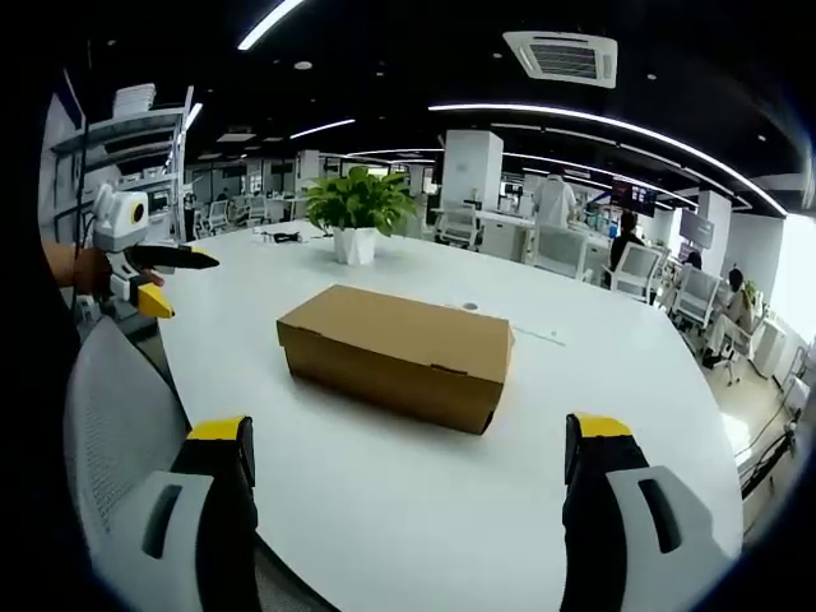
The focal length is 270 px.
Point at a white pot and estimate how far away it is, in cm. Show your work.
Pixel: (352, 242)
Edges: (334, 245), (373, 247)
Apparent size = √((373 - 334)² + (247 - 245)²) = 39 px
True size ≈ 13.5 cm
Distance = focal length · true size / apparent size = 270 · 13.5 / 39 = 93.5 cm
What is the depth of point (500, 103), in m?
3.174
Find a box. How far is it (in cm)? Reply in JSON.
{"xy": [426, 362], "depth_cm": 28.5}
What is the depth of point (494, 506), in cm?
20.4
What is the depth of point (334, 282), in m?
0.731
